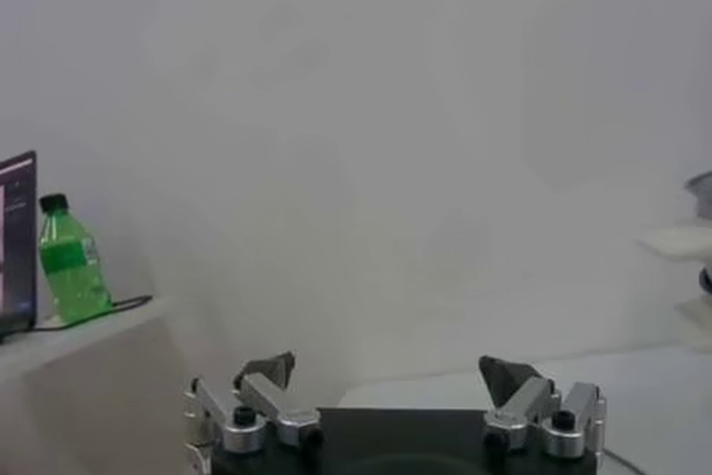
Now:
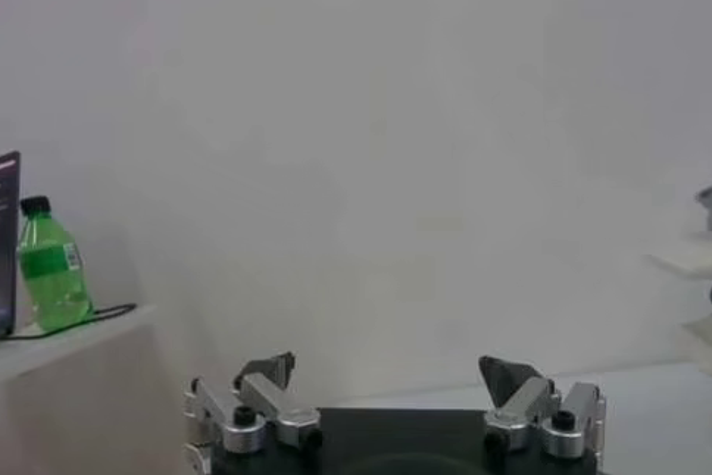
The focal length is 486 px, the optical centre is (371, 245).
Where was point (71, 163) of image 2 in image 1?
[84, 161]
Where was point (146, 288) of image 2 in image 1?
[160, 280]
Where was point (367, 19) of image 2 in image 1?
[369, 15]
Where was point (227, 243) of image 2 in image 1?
[237, 236]
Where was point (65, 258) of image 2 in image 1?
[83, 253]
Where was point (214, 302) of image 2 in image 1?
[225, 293]
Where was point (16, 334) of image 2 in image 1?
[39, 326]
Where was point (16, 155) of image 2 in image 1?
[33, 154]
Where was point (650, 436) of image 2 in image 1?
[647, 414]
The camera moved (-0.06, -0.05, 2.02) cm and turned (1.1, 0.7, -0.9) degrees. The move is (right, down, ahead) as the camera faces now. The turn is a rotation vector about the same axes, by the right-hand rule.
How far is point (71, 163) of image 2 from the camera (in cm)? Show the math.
Same point in image 1: (84, 161)
Lens distortion: small
Corrected for the turn = (84, 161) rotated by (-1.1, -0.7, 0.9) degrees = (78, 165)
Shift in x = 78 − 71 = 7 px, too small to triangulate
Depth by eye ≈ 82.5 cm
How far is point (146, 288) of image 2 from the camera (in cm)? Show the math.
Same point in image 1: (160, 280)
Lens distortion: small
Corrected for the turn = (160, 280) rotated by (-1.1, -0.7, 0.9) degrees = (152, 286)
Shift in x = 152 − 146 = 6 px, too small to triangulate
Depth by eye ≈ 80.9 cm
